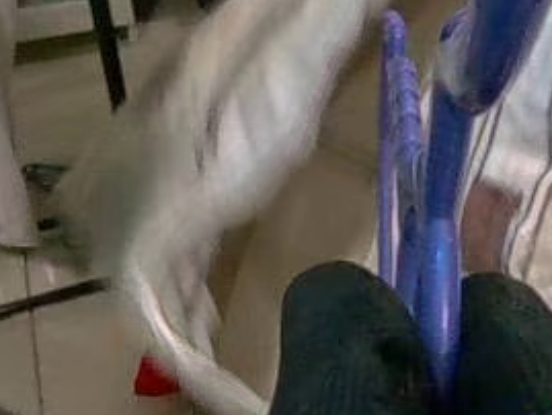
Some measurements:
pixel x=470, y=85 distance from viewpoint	6.8 centimetres.
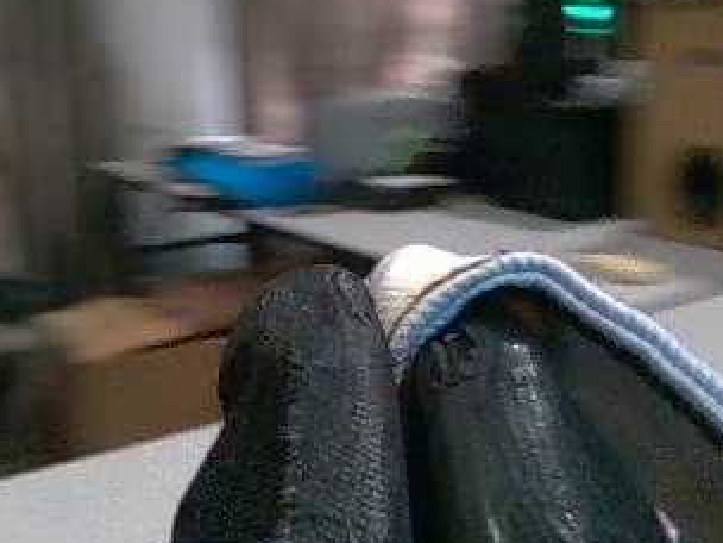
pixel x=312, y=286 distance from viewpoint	9.0 centimetres.
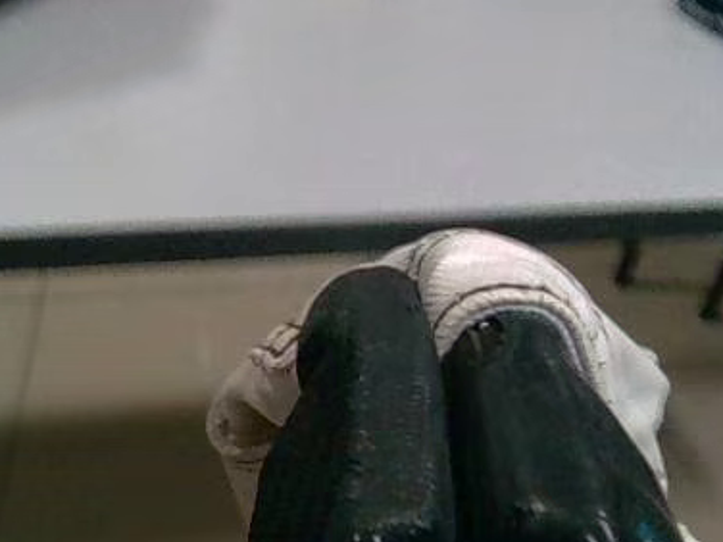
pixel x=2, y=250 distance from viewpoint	22.0 centimetres.
